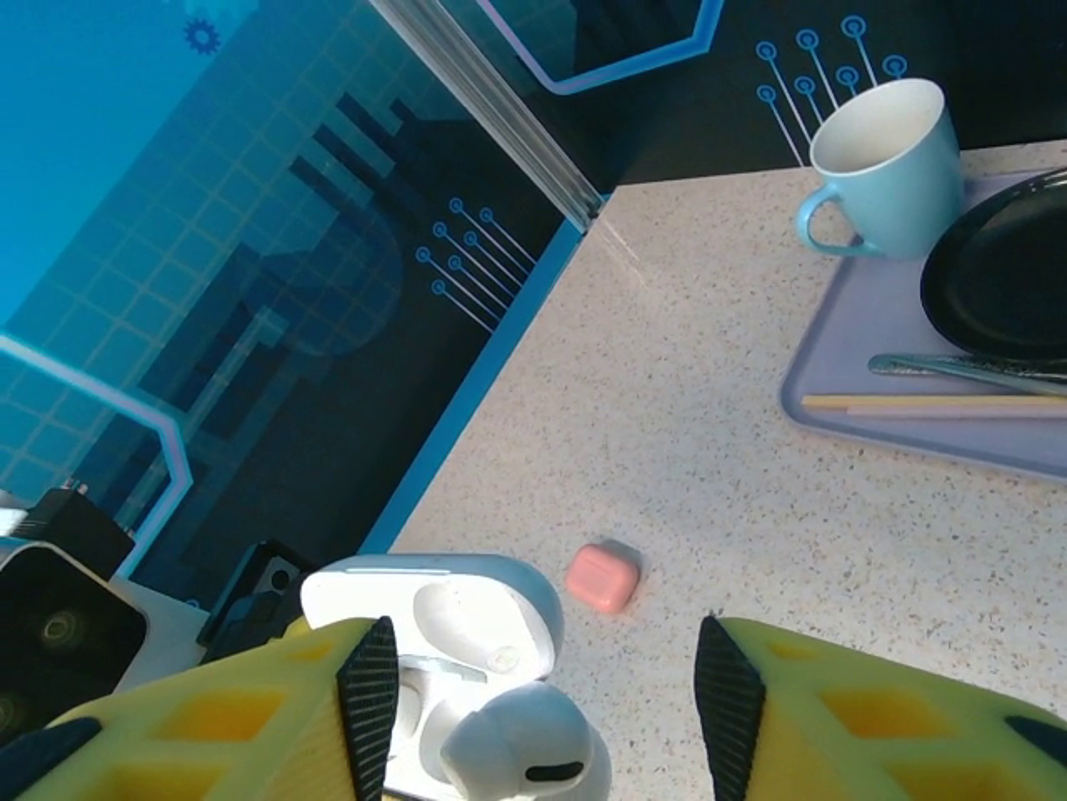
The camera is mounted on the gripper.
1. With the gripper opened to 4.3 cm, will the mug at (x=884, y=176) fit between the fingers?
No.
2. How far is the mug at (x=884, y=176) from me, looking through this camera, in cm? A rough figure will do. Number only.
41
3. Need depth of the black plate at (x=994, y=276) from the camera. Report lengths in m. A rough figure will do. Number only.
0.42
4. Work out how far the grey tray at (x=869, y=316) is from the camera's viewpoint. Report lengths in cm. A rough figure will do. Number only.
48
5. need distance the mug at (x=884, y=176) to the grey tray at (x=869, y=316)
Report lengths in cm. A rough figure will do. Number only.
11
